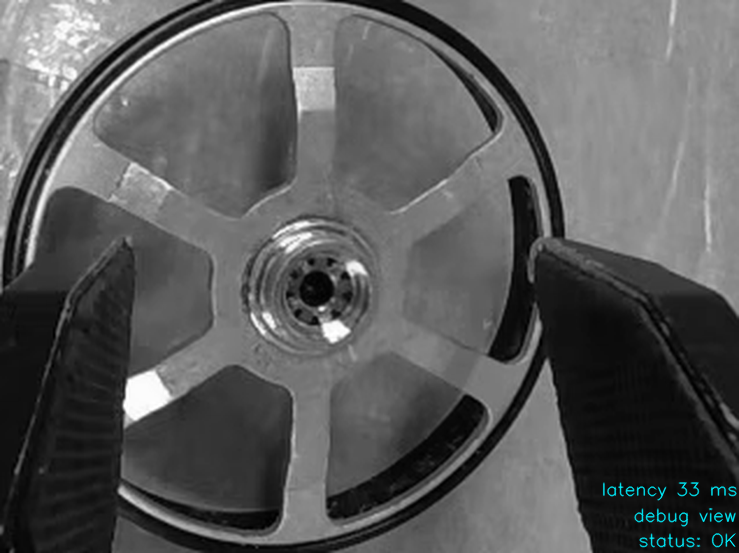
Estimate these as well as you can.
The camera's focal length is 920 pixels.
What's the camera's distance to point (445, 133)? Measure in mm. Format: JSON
{"result_mm": 166}
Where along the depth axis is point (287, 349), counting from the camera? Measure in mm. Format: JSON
{"result_mm": 130}
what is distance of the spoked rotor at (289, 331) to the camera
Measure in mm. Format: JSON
{"result_mm": 129}
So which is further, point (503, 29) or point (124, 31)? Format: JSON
{"result": "point (503, 29)"}
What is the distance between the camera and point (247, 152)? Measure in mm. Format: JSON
{"result_mm": 153}
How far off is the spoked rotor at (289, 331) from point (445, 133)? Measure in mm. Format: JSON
{"result_mm": 55}
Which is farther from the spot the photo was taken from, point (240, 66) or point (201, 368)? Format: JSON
{"result": "point (240, 66)"}
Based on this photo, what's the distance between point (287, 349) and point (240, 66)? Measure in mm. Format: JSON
{"result_mm": 54}
